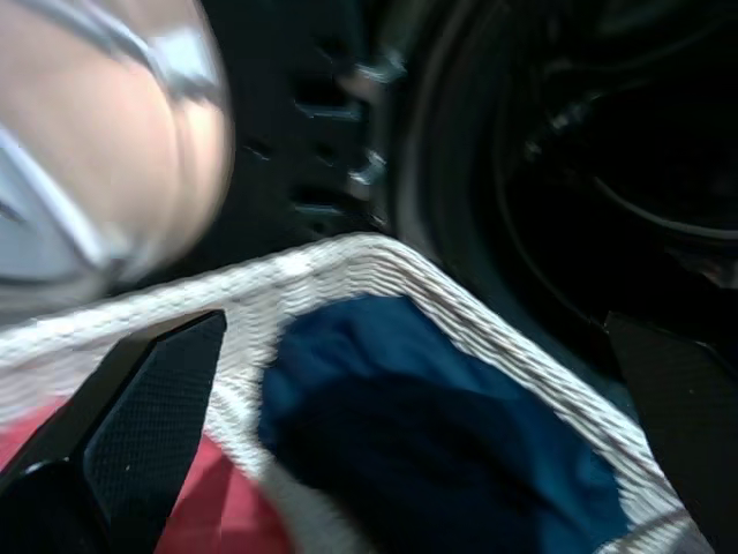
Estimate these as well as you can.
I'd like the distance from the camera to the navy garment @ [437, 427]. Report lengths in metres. 0.209 m
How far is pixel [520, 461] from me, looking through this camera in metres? 0.208 m
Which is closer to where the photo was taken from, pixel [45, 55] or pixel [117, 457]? Pixel [117, 457]
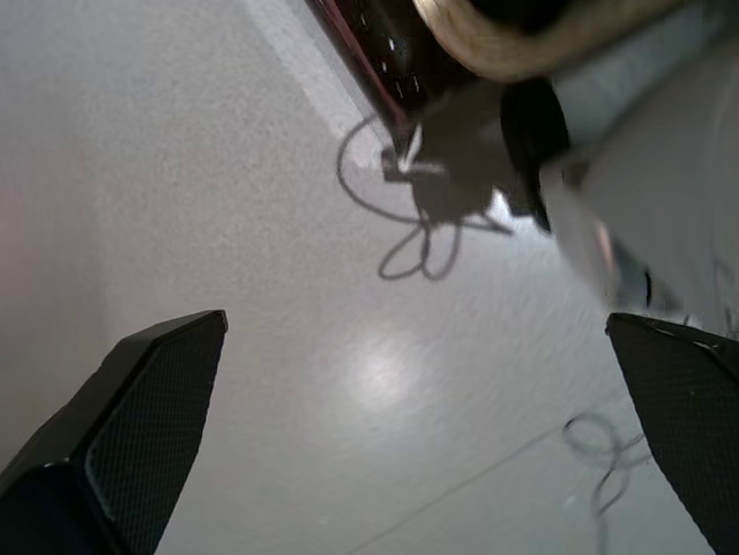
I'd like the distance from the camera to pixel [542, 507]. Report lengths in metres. 0.675 m
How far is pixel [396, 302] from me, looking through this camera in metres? 0.642 m
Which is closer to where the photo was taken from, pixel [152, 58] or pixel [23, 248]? Pixel [152, 58]
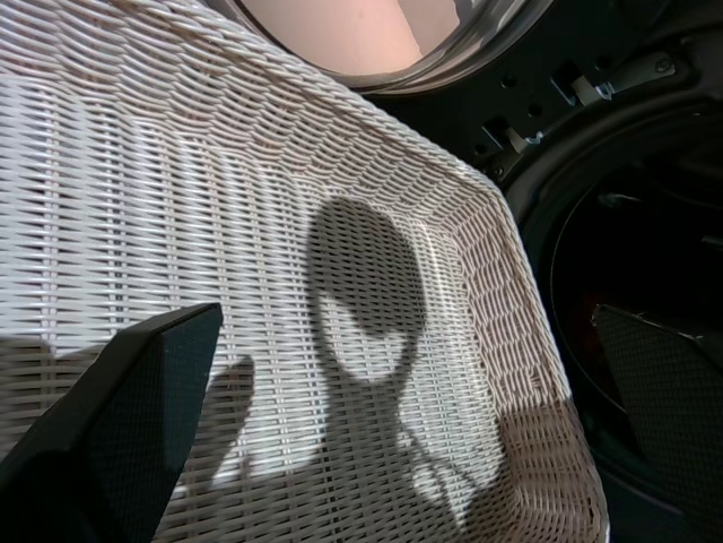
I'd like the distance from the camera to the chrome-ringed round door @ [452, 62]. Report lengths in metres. 0.317 m
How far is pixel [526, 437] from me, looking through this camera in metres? 0.391 m
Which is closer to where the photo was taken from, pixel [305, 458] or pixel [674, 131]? Pixel [305, 458]
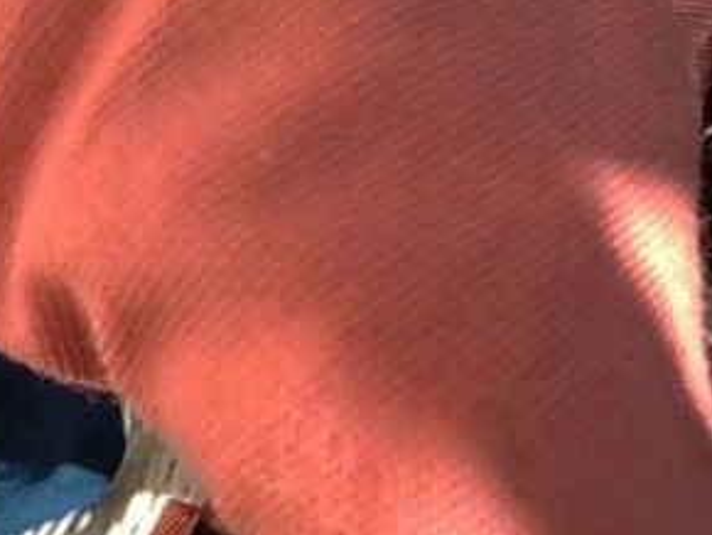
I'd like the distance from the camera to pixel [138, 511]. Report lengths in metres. 0.270 m
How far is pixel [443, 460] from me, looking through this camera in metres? 0.062 m
